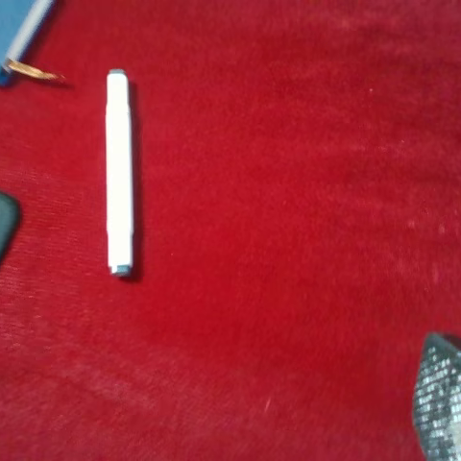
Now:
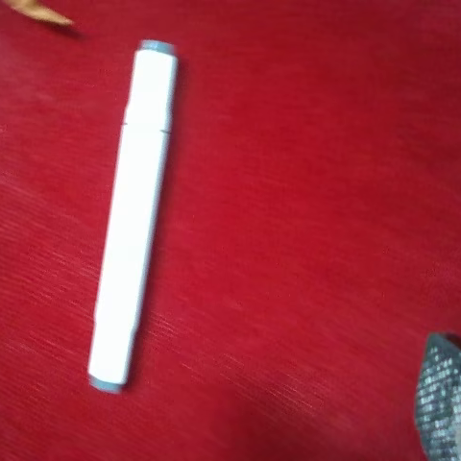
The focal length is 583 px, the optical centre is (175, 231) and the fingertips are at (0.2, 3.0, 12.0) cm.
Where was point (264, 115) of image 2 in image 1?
[187, 97]
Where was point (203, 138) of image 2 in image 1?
[154, 118]
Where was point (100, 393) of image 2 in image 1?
[119, 287]
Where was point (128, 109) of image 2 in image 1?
[107, 106]
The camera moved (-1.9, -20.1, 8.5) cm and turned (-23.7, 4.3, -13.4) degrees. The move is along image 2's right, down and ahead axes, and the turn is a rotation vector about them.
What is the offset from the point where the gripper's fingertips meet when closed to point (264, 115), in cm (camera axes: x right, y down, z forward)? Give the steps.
Same point in image 1: (187, 97)
Lens distortion: small
With the camera's turn undone = (187, 97) rotated by (23.7, -4.3, 13.4) degrees = (211, -197)
Parallax in y = -197 − 115 = -312 px
Pixels from centre = -197 − 231 = -428 px
Depth = (focal length × move down − pixels from centre × move ahead) ÷ parallax = (583 × (-20.1) − (-428) × 8.5) ÷ (-312) = (-11718.3 − (-3638)) ÷ (-312) = -8080.3 ÷ (-312) = 25.9 cm
Right of the camera = (x − centre x) × depth ÷ focal length = (264 − 175) × 25.9 ÷ 583 = 4.0 cm
Down from the camera = (y − centre y) × depth ÷ focal length = (115 − 231) × 25.9 ÷ 583 = -5.2 cm
Offset = (right, down, depth) − fingertips = (4.0, -5.2, 25.9) − (0.2, 3.0, 12.0) = (3.8, -8.2, 13.9) cm
Between the fingers? no
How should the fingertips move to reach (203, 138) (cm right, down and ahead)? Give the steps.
Same point in image 1: (154, 118)
Lens distortion: small
With the camera's turn undone = (154, 118) rotated by (23.7, -4.3, 13.4) degrees = (166, -179)
Parallax in y = -179 − 138 = -317 px
Pixels from centre = -179 − 231 = -410 px
Depth = (focal length × move down − pixels from centre × move ahead) ÷ parallax = (583 × (-20.1) − (-410) × 8.5) ÷ (-317) = (-11718.3 − (-3485)) ÷ (-317) = -8233.3 ÷ (-317) = 26.0 cm
Right of the camera = (x − centre x) × depth ÷ focal length = (203 − 175) × 26.0 ÷ 583 = 1.2 cm
Down from the camera = (y − centre y) × depth ÷ focal length = (138 − 231) × 26.0 ÷ 583 = -4.1 cm
Offset = (right, down, depth) − fingertips = (1.2, -4.1, 26.0) − (0.2, 3.0, 12.0) = (1.0, -7.1, 14.0) cm
Between the fingers? no
